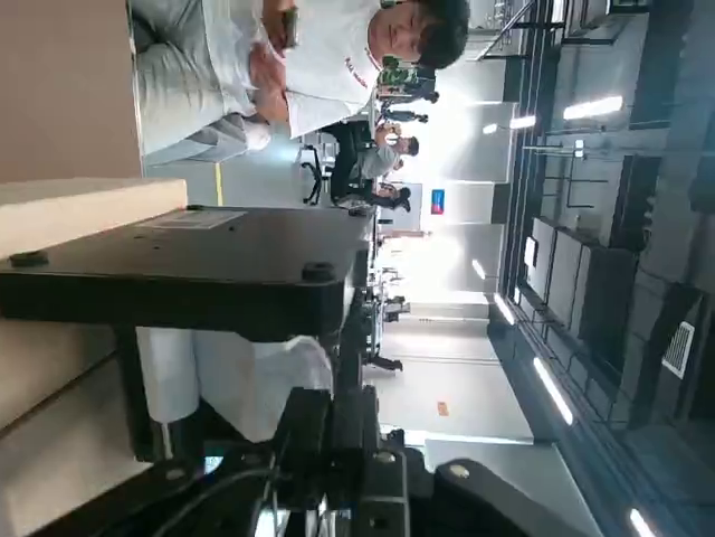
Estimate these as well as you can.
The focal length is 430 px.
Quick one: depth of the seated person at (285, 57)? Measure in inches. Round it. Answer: Approximately 45 in.
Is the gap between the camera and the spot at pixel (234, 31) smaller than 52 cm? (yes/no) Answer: No.
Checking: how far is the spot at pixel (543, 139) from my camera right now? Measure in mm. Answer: Approximately 6472 mm.
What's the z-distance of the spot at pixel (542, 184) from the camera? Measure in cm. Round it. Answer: Approximately 656 cm.
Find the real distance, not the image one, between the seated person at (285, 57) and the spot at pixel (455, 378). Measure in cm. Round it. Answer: Approximately 609 cm.
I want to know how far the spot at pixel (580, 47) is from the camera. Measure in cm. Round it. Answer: Approximately 577 cm.
